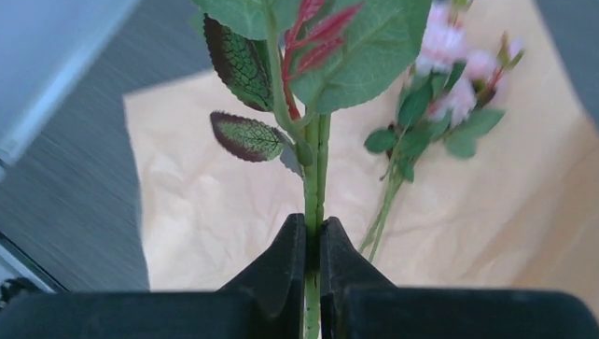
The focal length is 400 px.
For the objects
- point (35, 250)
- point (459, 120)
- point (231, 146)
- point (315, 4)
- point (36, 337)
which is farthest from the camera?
point (35, 250)

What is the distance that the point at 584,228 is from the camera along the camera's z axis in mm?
326

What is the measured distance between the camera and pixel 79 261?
21.36 inches

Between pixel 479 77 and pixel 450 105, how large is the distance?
4.8 cm

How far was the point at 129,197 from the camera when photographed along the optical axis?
547 millimetres

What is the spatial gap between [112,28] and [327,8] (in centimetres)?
61.2

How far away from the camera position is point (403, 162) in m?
0.459

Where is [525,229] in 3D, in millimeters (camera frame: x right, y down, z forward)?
(249, 66, 428)

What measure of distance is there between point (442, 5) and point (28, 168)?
59.7 centimetres

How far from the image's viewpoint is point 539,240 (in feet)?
1.321

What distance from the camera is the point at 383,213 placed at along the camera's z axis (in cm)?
48.4

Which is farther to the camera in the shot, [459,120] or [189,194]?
[189,194]

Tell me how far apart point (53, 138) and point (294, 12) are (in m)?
0.604

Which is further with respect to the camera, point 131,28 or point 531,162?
point 131,28

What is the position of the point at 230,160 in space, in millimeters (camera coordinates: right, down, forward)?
(-86, -12, 519)

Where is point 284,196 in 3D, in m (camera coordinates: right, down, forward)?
(-0.018, 0.034, 0.503)

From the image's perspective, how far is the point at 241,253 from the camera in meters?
0.490

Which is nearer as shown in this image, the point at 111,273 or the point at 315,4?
the point at 315,4

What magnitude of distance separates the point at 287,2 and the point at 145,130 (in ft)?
1.629

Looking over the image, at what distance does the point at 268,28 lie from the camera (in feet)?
0.297

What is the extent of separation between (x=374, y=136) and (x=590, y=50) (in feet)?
0.981

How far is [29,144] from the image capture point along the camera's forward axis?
0.591 meters

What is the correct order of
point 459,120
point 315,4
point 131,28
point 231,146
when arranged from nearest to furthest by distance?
point 315,4
point 231,146
point 459,120
point 131,28
